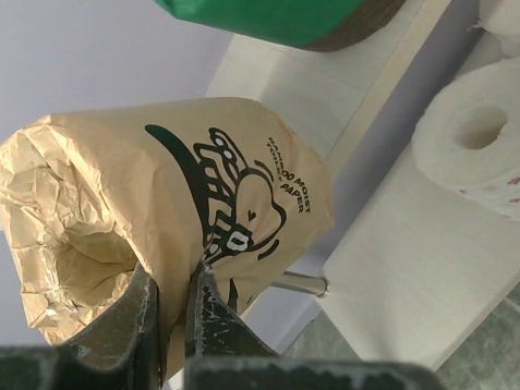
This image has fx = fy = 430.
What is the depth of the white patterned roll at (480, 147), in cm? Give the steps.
Physical size: about 11.4 cm
Endpoints: (480, 69), (480, 203)
Size in pixels = 203 - 69 = 134 px
Depth = focal length * physical size / size in pixels = 430 * 11.4 / 134 = 36.6 cm
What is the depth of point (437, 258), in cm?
47.5
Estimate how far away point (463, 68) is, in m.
0.506
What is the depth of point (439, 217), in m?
0.483
